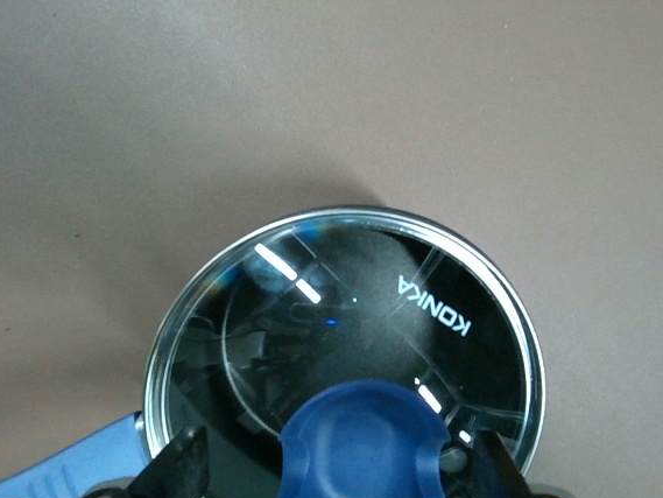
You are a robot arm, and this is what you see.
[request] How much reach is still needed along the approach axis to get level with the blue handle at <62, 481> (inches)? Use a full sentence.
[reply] Looking down the gripper's axis, the fingertips are behind the blue handle at <62, 481> by 0.8 inches.
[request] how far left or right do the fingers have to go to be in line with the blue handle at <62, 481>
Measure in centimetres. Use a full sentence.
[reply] The off-center distance of the blue handle at <62, 481> from the gripper centerline is 11.8 centimetres left.
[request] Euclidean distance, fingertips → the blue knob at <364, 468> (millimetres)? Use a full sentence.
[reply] From the fingertips, the distance to the blue knob at <364, 468> comes to 14 millimetres.
